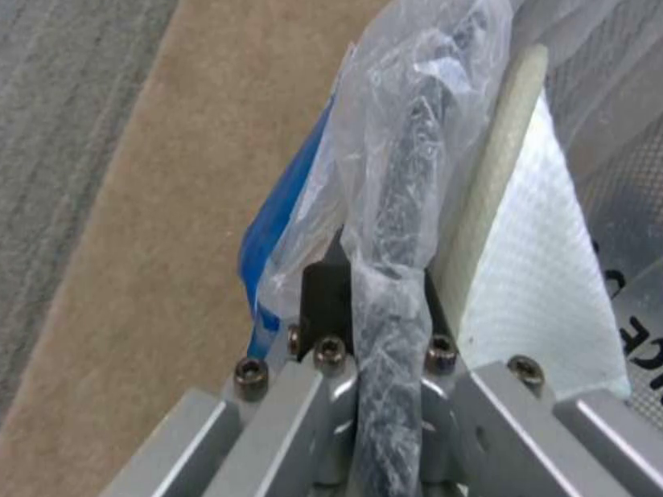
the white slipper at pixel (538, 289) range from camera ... 13 centimeters
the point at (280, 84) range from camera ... 46 centimeters
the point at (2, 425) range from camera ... 33 centimeters
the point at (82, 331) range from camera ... 36 centimeters
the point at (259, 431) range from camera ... 7 centimeters
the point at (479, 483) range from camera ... 8 centimeters
